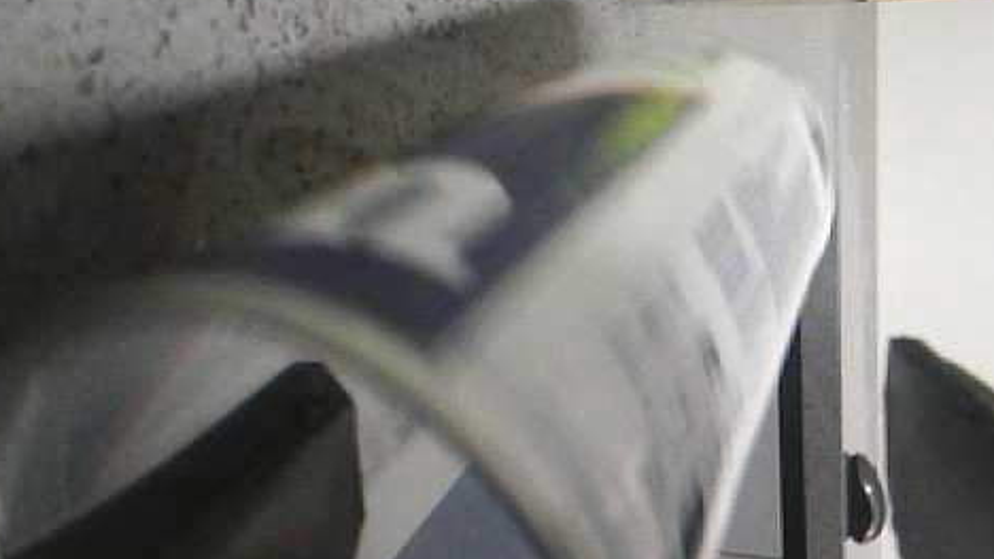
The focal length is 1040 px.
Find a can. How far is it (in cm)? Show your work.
Pixel: (549, 305)
Endpoints: (155, 276), (739, 473)
Apparent size = √((739 - 155)² + (473 - 276)²) = 616 px
True size ≈ 7.7 cm
Distance from the camera = focal length · true size / apparent size = 1040 · 7.7 / 616 = 13.0 cm
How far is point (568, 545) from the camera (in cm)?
9.9
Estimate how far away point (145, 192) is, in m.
0.129
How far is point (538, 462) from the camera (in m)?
0.102
